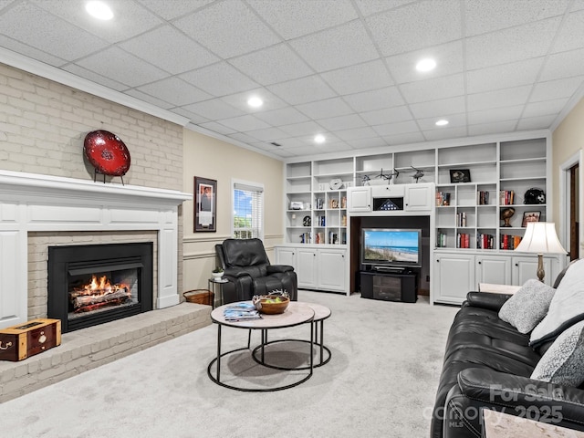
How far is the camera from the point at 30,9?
7.41 feet

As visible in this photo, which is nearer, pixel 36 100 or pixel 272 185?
pixel 36 100

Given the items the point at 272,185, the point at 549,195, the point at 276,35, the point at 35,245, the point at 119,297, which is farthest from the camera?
the point at 272,185

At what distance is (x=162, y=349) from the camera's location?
338cm

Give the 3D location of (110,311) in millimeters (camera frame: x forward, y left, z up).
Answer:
(3621, 1868, -955)

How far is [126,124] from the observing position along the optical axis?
153 inches

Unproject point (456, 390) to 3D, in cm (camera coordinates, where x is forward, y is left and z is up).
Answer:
(148, -70, -72)

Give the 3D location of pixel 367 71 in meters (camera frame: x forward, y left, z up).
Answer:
(3.14, -0.67, 1.32)

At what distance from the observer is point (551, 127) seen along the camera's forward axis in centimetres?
479

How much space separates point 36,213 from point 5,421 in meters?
1.63

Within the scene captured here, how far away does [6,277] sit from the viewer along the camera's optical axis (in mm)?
2848

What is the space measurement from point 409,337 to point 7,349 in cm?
357

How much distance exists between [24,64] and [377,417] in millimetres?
3821

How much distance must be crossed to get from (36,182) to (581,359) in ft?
12.2

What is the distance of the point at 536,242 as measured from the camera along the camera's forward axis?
3674 mm

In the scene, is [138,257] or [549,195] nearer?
[138,257]

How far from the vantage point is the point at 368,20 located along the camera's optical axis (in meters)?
2.36

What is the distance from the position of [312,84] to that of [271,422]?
2.88 meters

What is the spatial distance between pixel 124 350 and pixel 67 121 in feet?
7.25

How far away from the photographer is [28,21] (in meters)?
2.38

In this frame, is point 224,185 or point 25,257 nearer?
point 25,257

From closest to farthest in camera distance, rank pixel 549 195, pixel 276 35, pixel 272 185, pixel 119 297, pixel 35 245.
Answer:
pixel 276 35, pixel 35 245, pixel 119 297, pixel 549 195, pixel 272 185

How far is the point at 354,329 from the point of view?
13.3 feet
